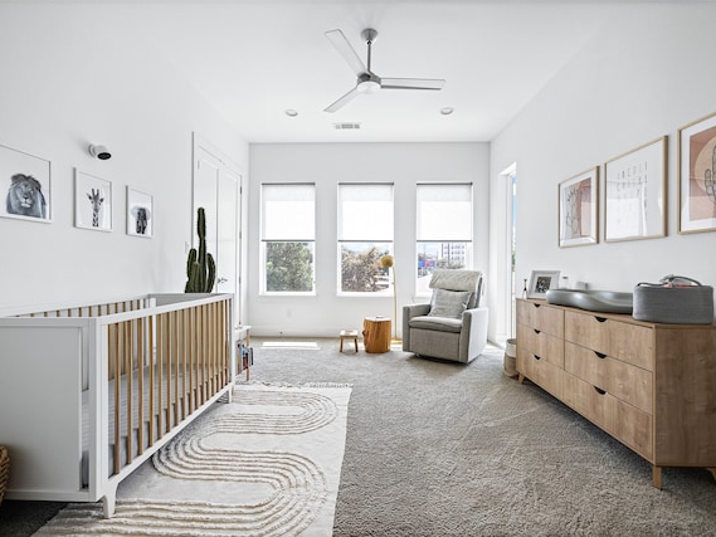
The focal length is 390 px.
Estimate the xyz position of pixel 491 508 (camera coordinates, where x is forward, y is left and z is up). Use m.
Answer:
(1.61, -0.54, -0.98)

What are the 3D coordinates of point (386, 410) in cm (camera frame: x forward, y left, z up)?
(269, -20, -97)

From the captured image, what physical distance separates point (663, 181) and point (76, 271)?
11.0 feet

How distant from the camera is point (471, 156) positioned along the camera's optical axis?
17.6ft

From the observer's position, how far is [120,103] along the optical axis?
2.68m

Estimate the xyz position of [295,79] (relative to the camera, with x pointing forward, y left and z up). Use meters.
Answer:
(3.58, 0.57, 1.72)

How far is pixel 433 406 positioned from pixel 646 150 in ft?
6.82

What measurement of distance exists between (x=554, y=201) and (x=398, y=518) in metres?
2.98

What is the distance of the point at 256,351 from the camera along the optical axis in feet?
14.6

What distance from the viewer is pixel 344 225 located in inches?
215

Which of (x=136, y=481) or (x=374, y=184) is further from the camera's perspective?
(x=374, y=184)

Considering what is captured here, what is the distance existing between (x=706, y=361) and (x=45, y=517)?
2.77m

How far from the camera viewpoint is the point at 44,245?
6.75 feet

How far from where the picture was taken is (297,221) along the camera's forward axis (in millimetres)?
5476

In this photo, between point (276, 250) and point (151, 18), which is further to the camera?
point (276, 250)

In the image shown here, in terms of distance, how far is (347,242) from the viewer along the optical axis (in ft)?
17.9

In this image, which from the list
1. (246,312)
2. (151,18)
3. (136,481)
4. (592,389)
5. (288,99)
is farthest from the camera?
(246,312)

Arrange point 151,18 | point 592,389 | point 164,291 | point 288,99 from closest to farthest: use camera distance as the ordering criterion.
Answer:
point 592,389
point 151,18
point 164,291
point 288,99

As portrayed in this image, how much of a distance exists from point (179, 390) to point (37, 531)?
2.53 feet

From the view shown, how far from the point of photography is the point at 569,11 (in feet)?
8.51

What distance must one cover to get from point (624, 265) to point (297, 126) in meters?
3.73

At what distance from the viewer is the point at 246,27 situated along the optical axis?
9.10ft

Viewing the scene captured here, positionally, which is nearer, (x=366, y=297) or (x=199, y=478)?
(x=199, y=478)
